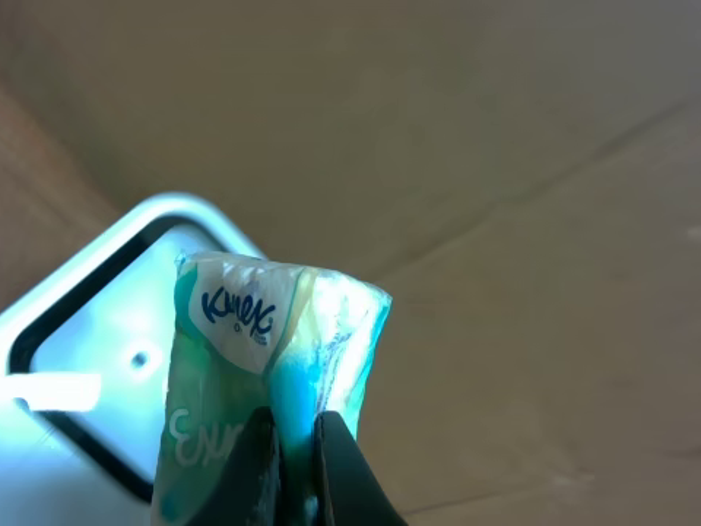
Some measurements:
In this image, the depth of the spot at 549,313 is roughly 22.4cm.
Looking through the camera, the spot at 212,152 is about 24.5cm away.
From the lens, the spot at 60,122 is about 25.6cm away.
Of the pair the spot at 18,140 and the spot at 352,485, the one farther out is the spot at 18,140.
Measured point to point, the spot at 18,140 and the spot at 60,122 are 3.1cm apart.
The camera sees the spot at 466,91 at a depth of 19.1cm.
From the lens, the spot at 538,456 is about 26.6cm away.
